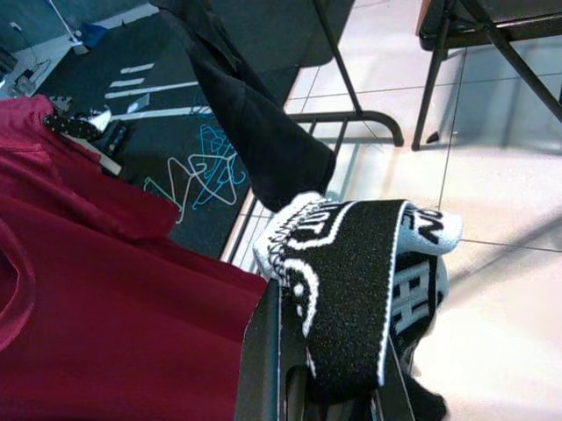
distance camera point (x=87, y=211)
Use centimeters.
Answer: 43.8 cm.
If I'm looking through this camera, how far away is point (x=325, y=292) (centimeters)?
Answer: Estimated at 6.8 cm.
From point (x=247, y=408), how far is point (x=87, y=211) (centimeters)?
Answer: 44.6 cm or so.
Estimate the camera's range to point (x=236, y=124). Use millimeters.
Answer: I'd estimate 427 mm.
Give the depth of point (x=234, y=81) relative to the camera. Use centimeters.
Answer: Maybe 40.5 cm.
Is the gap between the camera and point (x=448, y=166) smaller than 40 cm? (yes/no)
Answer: no
